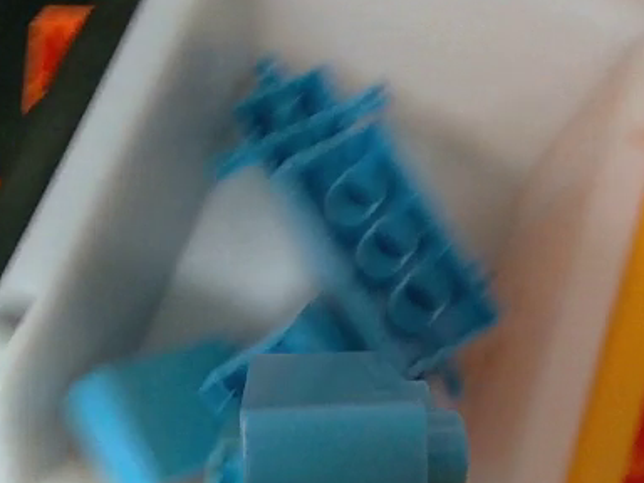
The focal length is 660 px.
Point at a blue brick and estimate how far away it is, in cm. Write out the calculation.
Pixel: (141, 421)
Edges: (138, 360), (192, 475)
Span in pixels = sqrt((192 - 138)^2 + (475 - 360)^2) = 127 px
True span: about 3.1 cm
Distance from the camera = focal length * true span / span in pixels = 660 * 3.1 / 127 = 16.1 cm
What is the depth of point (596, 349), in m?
0.13
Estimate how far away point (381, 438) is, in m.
0.07
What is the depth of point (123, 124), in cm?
13.9
